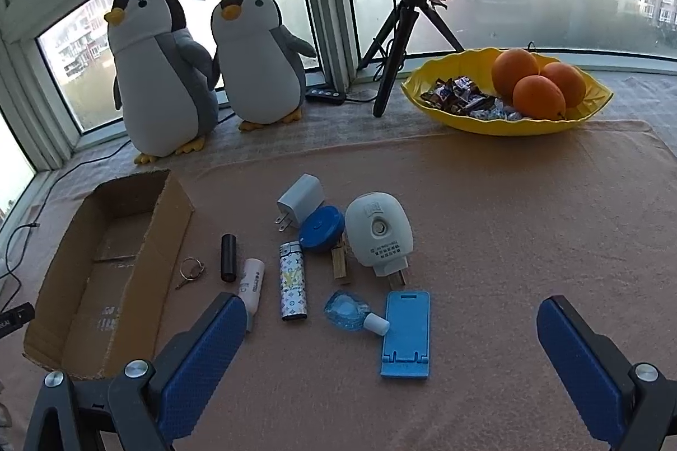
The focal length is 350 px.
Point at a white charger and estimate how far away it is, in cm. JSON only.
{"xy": [302, 196], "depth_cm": 34.1}
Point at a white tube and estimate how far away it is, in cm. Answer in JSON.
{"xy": [252, 285], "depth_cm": 28.9}
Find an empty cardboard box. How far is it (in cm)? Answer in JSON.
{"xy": [170, 221], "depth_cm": 32.8}
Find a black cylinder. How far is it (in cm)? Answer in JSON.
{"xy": [229, 258], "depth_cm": 31.6}
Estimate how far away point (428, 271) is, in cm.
30.5
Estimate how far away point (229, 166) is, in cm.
44.2
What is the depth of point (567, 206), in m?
0.338
